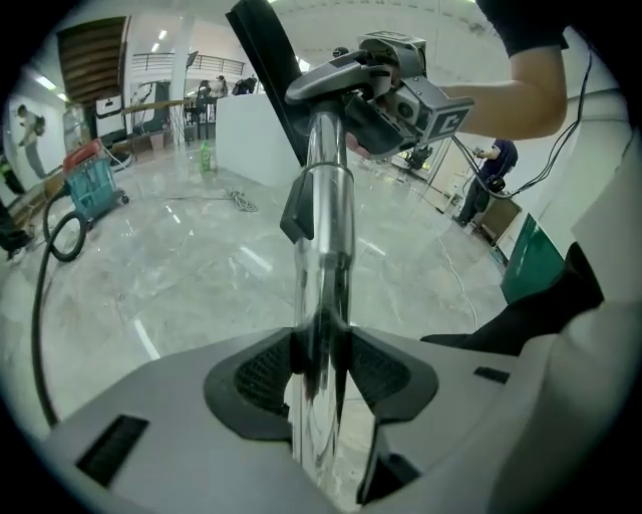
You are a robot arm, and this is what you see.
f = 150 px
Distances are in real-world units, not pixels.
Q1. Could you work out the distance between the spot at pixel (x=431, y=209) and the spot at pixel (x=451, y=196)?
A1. 2.794 m

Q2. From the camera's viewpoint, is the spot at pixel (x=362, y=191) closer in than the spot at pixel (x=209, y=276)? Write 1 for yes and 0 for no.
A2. 0

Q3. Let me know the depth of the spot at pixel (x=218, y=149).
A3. 0.966 m

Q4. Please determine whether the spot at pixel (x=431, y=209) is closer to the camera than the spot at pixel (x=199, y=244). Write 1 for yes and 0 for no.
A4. 0

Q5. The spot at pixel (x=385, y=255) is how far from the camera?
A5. 0.683 m

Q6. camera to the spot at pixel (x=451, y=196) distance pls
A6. 3.246 m

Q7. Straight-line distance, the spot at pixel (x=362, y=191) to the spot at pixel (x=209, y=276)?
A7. 1.341 m

